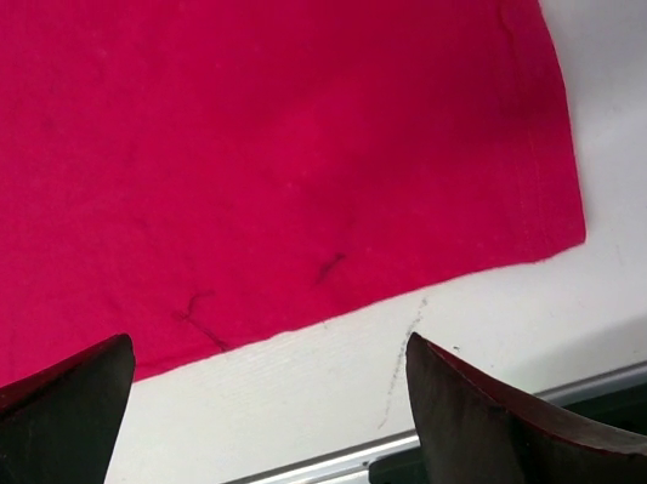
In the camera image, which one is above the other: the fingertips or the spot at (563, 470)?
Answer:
The fingertips
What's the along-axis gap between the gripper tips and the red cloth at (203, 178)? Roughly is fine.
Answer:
10 cm
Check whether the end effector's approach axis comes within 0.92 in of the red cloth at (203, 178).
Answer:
No
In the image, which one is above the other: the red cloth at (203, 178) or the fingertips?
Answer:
The red cloth at (203, 178)
